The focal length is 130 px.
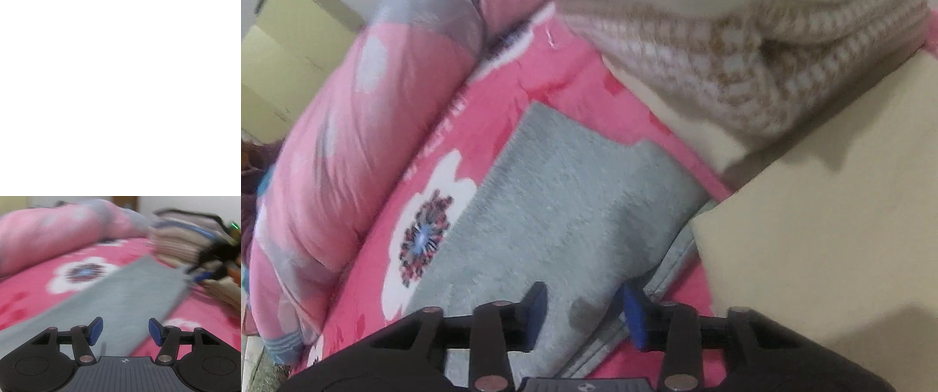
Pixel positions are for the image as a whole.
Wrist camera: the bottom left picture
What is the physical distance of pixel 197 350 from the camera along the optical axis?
0.06 metres

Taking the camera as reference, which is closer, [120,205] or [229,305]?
[229,305]

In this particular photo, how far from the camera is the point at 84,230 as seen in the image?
56.4 centimetres

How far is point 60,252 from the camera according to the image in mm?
526

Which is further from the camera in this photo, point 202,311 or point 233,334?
point 202,311

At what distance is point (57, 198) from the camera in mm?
1642

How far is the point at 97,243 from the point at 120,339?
62.3 cm

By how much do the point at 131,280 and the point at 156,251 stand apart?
0.27 metres

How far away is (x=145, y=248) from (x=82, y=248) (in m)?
0.33

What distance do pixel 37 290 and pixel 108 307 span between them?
239 millimetres

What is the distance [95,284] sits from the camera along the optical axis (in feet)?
1.17

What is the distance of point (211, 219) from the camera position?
282 millimetres

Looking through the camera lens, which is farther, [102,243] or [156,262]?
[102,243]

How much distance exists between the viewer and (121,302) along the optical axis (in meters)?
0.29

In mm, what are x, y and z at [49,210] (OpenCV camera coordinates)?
(-358, -405, 490)

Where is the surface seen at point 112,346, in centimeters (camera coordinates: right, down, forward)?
(-1.4, 8.3, 20.0)

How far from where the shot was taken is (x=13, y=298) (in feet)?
1.01
